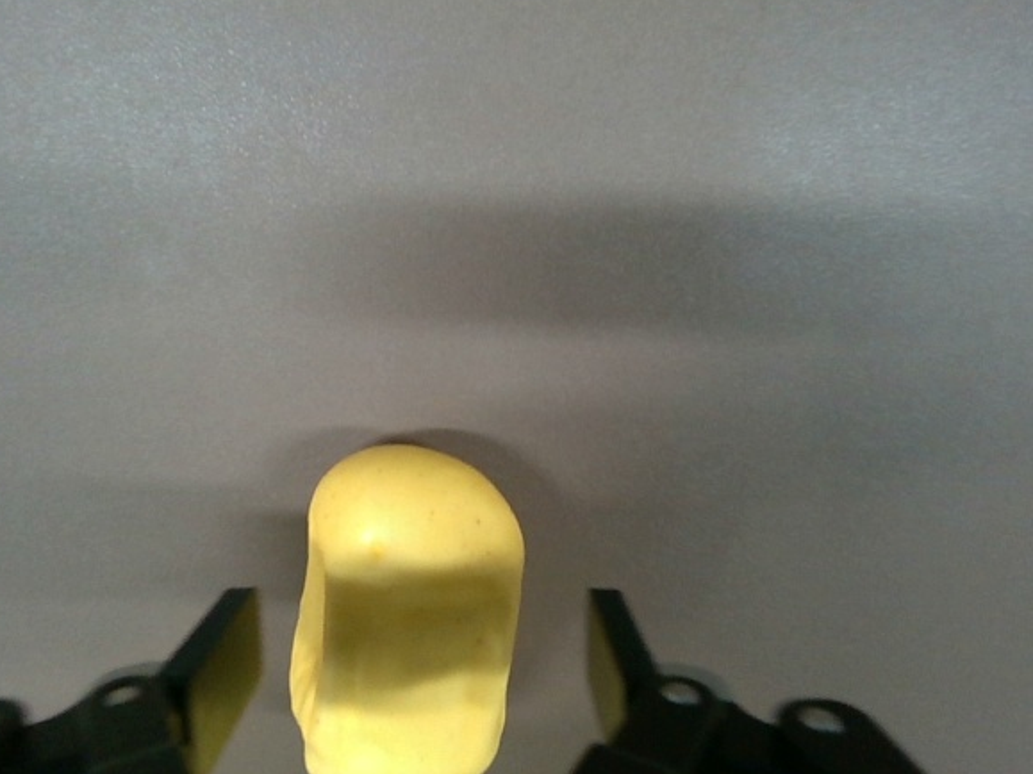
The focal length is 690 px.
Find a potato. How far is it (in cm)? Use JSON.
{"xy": [407, 644], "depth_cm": 15.5}
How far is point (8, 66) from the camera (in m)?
0.154
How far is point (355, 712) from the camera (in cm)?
15.6
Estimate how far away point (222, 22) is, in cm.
15.3
